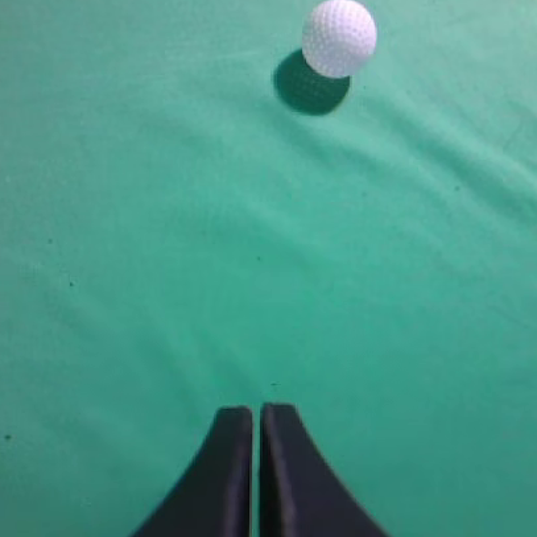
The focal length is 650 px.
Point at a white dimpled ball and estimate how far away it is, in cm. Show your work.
Position in the image: (338, 36)
Edge pixels: (302, 38), (376, 38)
Size in the image = 376 − 302 = 74 px
Actual size ≈ 3.8 cm
Depth = focal length × actual size ÷ size in the image = 650 × 3.8 ÷ 74 = 33.4 cm
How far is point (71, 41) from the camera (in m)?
0.35
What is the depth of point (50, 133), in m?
0.33
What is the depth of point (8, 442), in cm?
27.8
